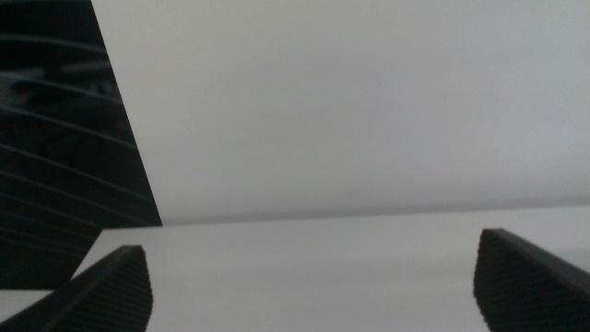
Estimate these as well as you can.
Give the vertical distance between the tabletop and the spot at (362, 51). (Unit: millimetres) 255
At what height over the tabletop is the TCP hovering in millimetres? 337
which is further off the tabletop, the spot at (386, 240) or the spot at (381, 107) spot at (381, 107)
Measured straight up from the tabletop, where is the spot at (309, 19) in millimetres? 306
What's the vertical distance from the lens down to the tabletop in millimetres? 422
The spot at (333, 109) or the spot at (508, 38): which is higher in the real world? spot at (508, 38)
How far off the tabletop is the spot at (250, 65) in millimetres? 249
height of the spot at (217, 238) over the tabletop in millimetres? 0
